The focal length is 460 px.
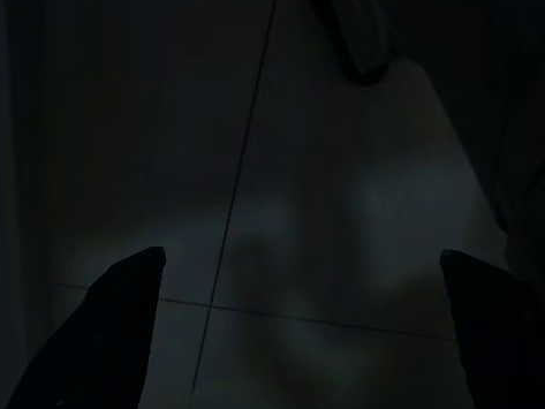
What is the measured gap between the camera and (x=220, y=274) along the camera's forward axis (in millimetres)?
655

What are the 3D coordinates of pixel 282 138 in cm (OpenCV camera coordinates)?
(1.3, -8.2, 58.1)

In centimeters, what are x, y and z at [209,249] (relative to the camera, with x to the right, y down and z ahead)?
(-8.9, 6.3, 64.6)

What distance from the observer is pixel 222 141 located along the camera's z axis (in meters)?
0.59

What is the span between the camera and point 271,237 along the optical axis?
636mm

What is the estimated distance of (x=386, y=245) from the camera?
660 millimetres

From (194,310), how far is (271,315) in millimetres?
118

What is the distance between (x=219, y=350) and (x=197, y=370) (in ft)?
0.18

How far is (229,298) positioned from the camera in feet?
2.22

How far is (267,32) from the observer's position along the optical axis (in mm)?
539

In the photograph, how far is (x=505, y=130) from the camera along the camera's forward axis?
110 millimetres

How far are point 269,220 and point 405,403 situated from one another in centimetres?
49.1

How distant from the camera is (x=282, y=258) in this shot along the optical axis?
2.145 ft

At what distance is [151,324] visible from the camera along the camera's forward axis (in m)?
0.10

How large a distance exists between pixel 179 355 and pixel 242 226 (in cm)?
25.0

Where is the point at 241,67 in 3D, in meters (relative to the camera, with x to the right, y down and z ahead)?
(-0.037, -0.164, 0.553)
